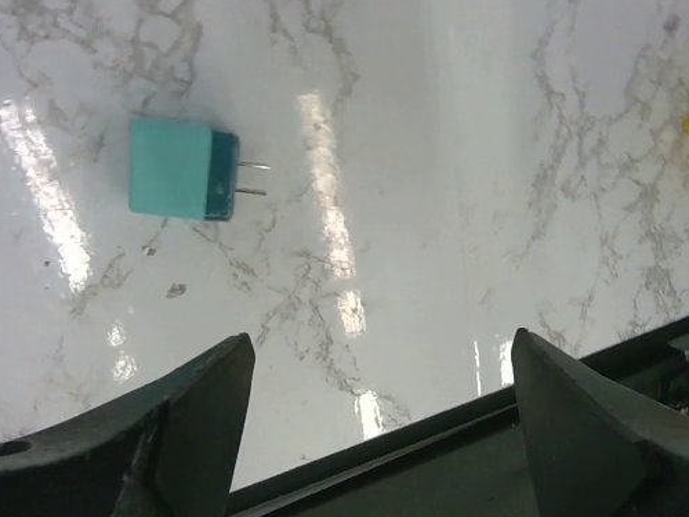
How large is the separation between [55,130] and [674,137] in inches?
14.66

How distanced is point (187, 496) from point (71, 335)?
0.668 feet

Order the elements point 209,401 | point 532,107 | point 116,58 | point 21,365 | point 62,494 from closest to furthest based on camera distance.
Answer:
point 62,494 → point 209,401 → point 116,58 → point 21,365 → point 532,107

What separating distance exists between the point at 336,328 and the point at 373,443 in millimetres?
95

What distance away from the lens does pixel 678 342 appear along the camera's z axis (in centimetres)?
44.1

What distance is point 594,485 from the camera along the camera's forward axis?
0.087 meters

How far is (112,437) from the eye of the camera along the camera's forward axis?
0.082m

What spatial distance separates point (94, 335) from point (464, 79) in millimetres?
237

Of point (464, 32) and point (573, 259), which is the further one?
point (573, 259)

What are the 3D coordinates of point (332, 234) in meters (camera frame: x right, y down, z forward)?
(-0.006, -0.013, 0.303)

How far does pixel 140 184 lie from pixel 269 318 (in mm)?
104

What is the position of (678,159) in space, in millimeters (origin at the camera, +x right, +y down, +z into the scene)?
(237, -70, 368)

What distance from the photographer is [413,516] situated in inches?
15.26

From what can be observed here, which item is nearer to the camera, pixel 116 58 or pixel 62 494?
pixel 62 494

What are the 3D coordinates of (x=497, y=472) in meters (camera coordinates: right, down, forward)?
(0.118, 0.165, 0.403)

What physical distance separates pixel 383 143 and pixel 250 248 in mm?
91

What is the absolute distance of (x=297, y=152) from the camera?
282mm

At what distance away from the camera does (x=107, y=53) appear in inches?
9.59

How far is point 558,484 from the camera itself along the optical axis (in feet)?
0.347

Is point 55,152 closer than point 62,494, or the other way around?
point 62,494

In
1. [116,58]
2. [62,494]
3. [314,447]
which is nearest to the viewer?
[62,494]

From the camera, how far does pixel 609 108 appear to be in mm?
335

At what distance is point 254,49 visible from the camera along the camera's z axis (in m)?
0.261
